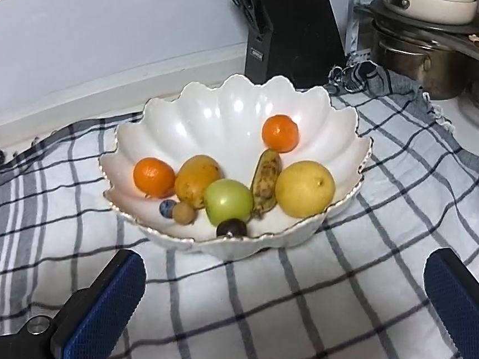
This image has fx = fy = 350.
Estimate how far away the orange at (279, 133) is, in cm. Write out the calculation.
Real size ≈ 4.5 cm
Opposite edges: (261, 133), (299, 133)
Apparent size = 299 - 261 = 38 px
Distance = focal length × real size / apparent size = 350 × 4.5 / 38 = 41.4 cm
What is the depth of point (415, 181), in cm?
39.2
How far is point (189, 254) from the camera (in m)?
0.316
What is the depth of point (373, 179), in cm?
40.1
